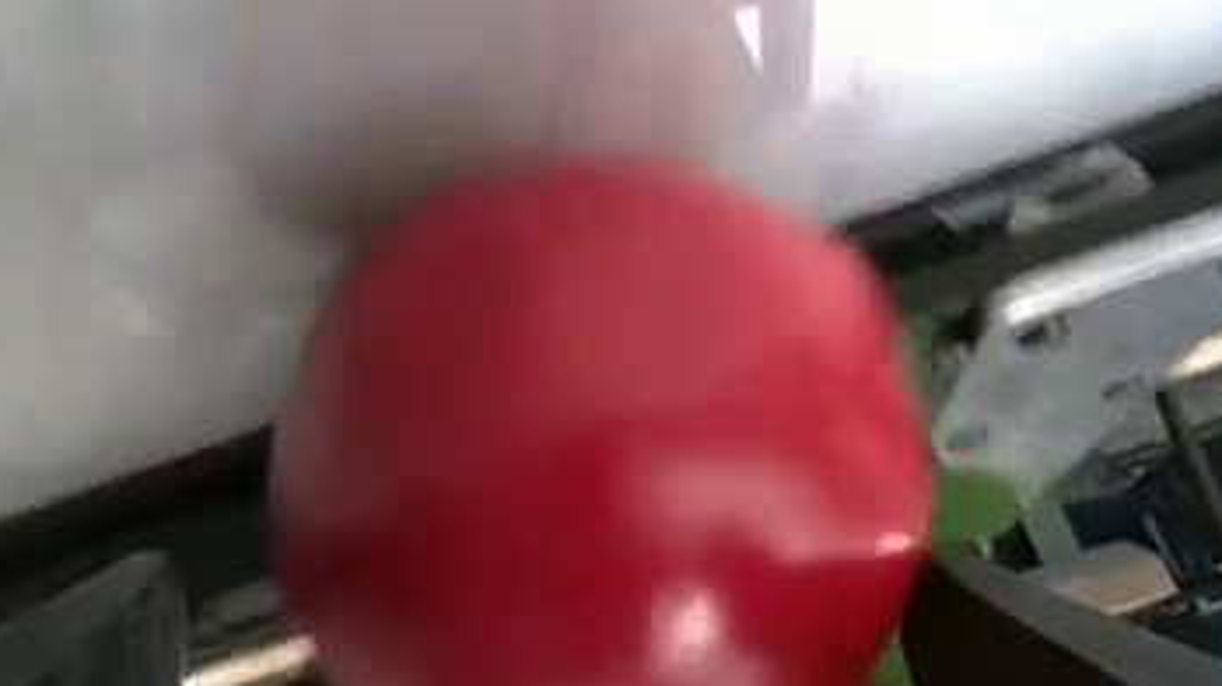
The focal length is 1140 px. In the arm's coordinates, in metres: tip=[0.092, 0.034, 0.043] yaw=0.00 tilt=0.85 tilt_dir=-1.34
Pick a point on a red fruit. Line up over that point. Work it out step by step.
Red fruit: pixel (603, 470)
Going straight down, the gripper lands at: (426, 173)
Error right in the picture ≈ 0.005 m
Error up in the picture ≈ 0.018 m, ignoring height (the point only appears below the landing spot because of the viewpoint)
Picture right, in the arm's axes = (cos(yaw), sin(yaw)) = (cos(0.00), sin(0.00)) = (1.000, 0.000)
Picture up, in the arm's axes = (-sin(yaw), cos(yaw)) = (0.000, 1.000)
Move = error right * picture right + error up * picture up = 0.005 * (1.000, 0.000) + 0.018 * (0.000, 1.000) = (0.005, 0.018) m
Goal = tip + move = (0.092, 0.034) + (0.005, 0.018) = (0.097, 0.052) m
Length of the move = sqrt(0.005^2 + 0.018^2) = 0.019 m
Lined up before moving (within 0.02 m)? 0.019 < 0.02, so yes
